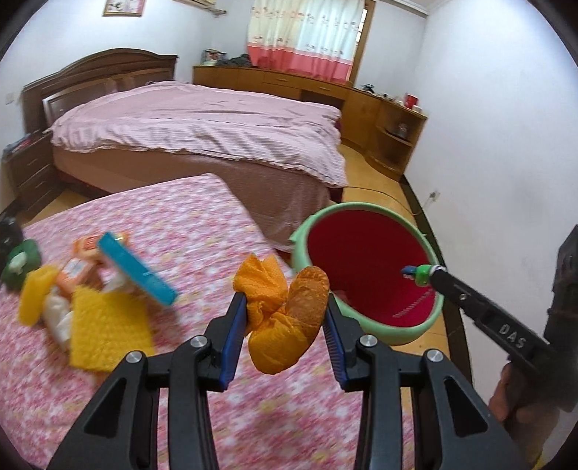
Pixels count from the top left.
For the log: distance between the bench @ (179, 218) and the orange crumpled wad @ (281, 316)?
roughly 27.5 centimetres
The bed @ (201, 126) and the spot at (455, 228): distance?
roughly 147.3 centimetres
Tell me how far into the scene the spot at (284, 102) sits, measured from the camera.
roughly 167.8 centimetres
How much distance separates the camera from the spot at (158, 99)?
roughly 137.3 centimetres
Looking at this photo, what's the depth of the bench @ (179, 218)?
roughly 31.2 centimetres
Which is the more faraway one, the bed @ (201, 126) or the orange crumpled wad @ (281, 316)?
the bed
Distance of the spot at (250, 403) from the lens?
roughly 15.3 centimetres
